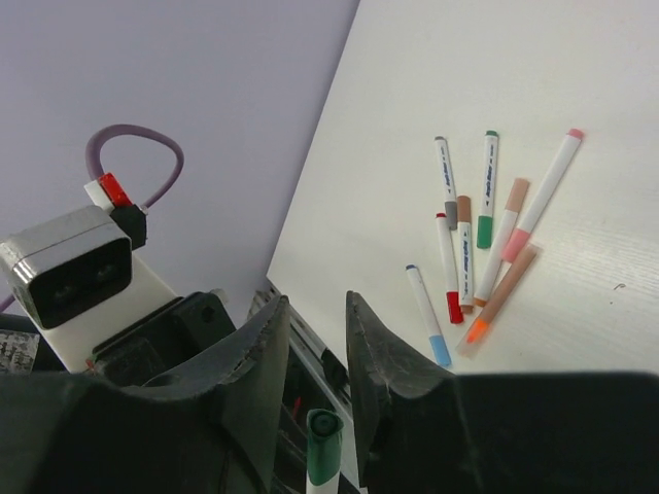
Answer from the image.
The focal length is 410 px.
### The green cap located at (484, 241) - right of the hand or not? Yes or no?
yes

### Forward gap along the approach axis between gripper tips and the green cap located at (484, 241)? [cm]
That'd be 17.3cm.

